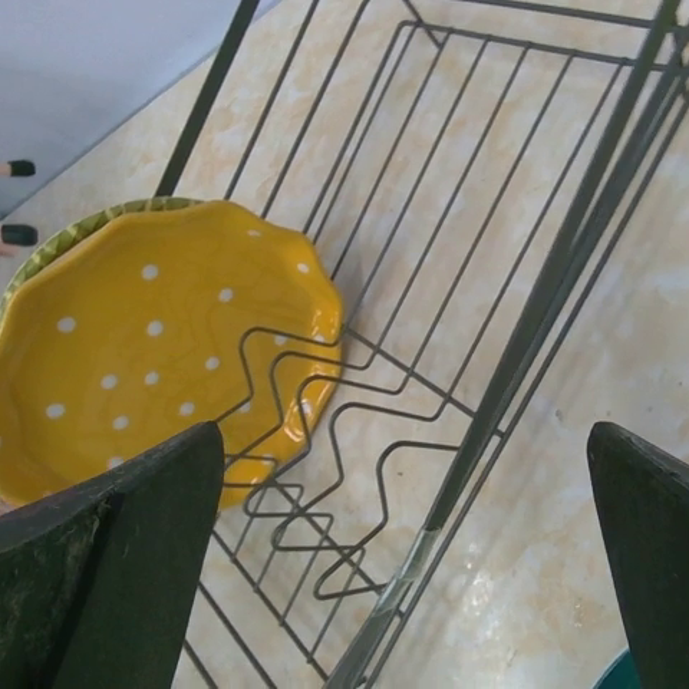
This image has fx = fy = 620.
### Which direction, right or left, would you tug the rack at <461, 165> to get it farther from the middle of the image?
Right.

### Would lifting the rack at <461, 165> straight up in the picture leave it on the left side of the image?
No.

